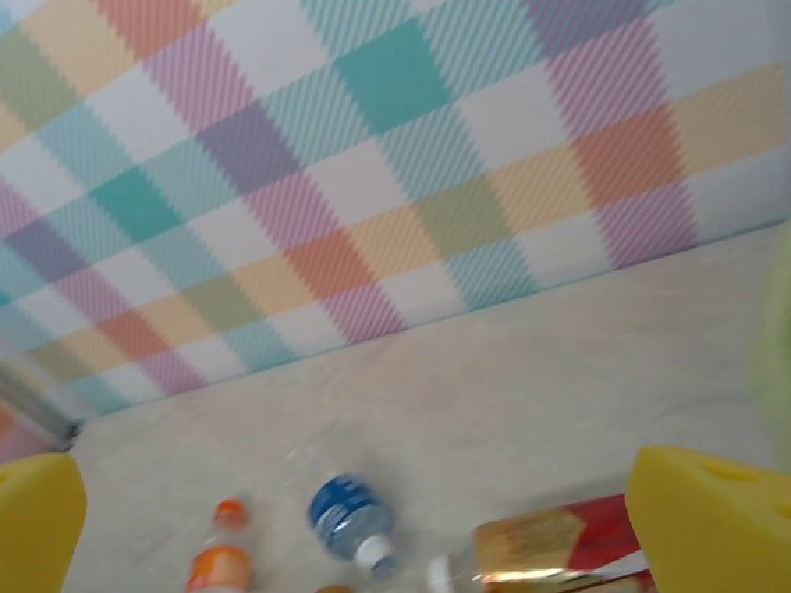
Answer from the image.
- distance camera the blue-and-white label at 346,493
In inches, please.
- 19.7 inches
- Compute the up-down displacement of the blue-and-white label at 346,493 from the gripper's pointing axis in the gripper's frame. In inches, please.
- 13.0 inches down
